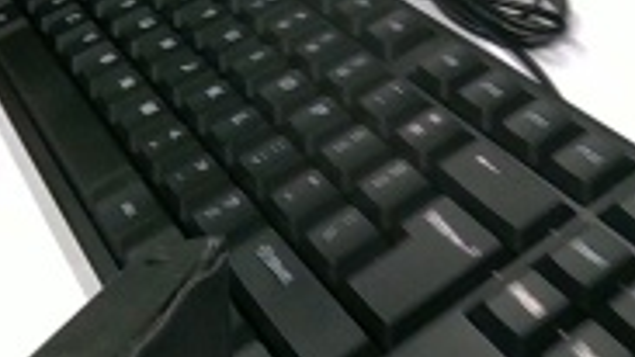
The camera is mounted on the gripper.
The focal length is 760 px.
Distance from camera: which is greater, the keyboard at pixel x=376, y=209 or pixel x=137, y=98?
pixel x=137, y=98
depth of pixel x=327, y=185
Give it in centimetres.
20.0 centimetres
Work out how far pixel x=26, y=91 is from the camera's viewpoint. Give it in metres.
0.274 metres
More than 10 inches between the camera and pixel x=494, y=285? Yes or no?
no
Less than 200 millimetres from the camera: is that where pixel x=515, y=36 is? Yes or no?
no
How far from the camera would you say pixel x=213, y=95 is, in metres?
0.241 metres
